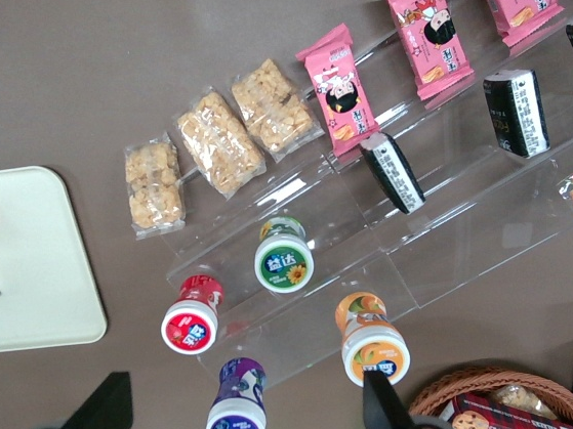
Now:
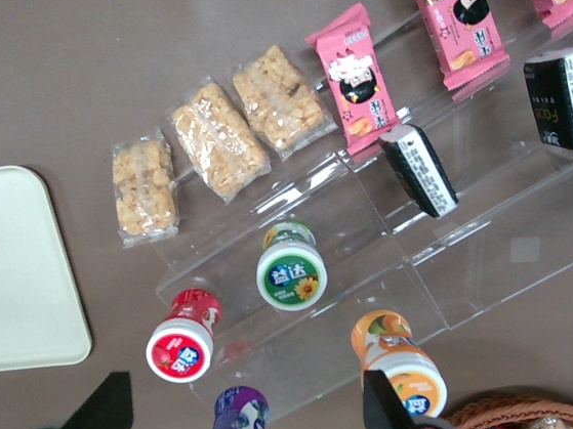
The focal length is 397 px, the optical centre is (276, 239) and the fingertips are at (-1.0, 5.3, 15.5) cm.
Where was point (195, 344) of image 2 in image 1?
[203, 322]
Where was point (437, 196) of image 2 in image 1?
[407, 195]
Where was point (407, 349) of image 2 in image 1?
[379, 323]
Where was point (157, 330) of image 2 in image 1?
[170, 310]
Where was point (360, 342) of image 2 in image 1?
[342, 319]
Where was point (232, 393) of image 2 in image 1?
[234, 363]
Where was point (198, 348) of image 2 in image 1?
[205, 325]
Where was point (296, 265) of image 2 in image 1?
[287, 255]
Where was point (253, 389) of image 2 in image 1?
[252, 360]
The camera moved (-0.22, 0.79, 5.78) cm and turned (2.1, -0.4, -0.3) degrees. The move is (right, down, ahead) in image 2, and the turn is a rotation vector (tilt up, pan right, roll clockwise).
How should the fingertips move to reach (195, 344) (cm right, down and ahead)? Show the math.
Match in image 1: (203, 322)
Lens distortion: small
With the camera's turn undone = (203, 322) rotated by (-2.1, 0.4, 0.3) degrees = (205, 337)
Parallax in x = 205 − 195 = 10 px
Pixels from centre = 205 − 276 = -71 px
Depth = (focal length × move right − pixels from centre × move ahead) ÷ parallax = (397 × (-0.22) − (-71) × 5.78) ÷ 10 = (-87.34 − (-410.38)) ÷ 10 = 323.04 ÷ 10 = 32.3 cm
Right of the camera = (x − centre x) × depth ÷ focal length = (195 − 276) × 32.3 ÷ 397 = -6.6 cm
Down from the camera = (y − centre y) × depth ÷ focal length = (344 − 239) × 32.3 ÷ 397 = 8.5 cm
Offset = (right, down, depth) − fingertips = (-6.6, 8.5, 32.3) − (-1.0, 5.3, 15.5) = (-5.6, 3.2, 16.8) cm
Between the fingers? no
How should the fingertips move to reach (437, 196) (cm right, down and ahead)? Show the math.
Match in image 1: (407, 195)
Lens distortion: small
With the camera's turn undone = (407, 195) rotated by (-2.1, 0.4, 0.3) degrees = (410, 210)
Parallax in x = 410 − 437 = -27 px
Pixels from centre = 410 − 276 = 134 px
Depth = (focal length × move right − pixels from centre × move ahead) ÷ parallax = (397 × (-0.22) − 134 × 5.78) ÷ (-27) = (-87.34 − 774.52) ÷ (-27) = -861.86 ÷ (-27) = 31.9 cm
Right of the camera = (x − centre x) × depth ÷ focal length = (437 − 276) × 31.9 ÷ 397 = 12.9 cm
Down from the camera = (y − centre y) × depth ÷ focal length = (196 − 239) × 31.9 ÷ 397 = -3.5 cm
Offset = (right, down, depth) − fingertips = (12.9, -3.5, 31.9) − (-1.0, 5.3, 15.5) = (13.9, -8.8, 16.4) cm
Between the fingers? no
